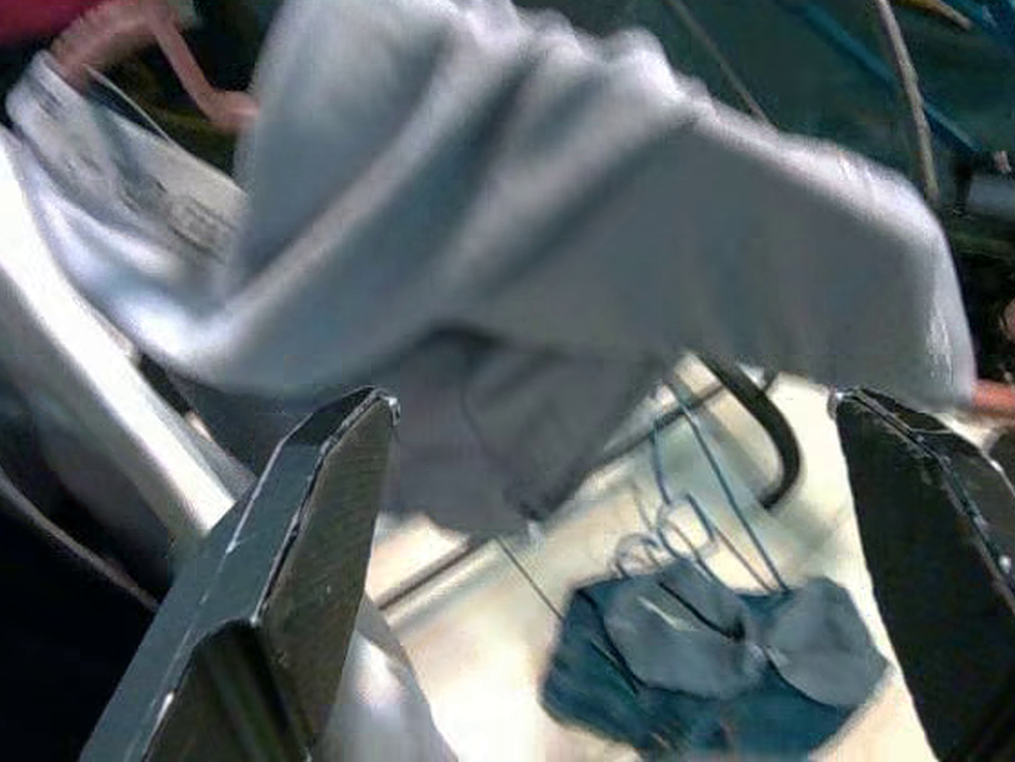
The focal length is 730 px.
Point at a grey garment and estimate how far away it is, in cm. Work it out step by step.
Location: (688, 635)
Opposite edges: (604, 618), (877, 651)
Size in the image = √((877 − 604)² + (651 − 618)²) = 275 px
Physical size ≈ 34.0 cm
Depth = focal length × physical size / size in the image = 730 × 34.0 / 275 = 90.3 cm
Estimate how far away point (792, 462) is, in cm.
93.5
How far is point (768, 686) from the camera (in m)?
0.833
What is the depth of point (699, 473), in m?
1.011
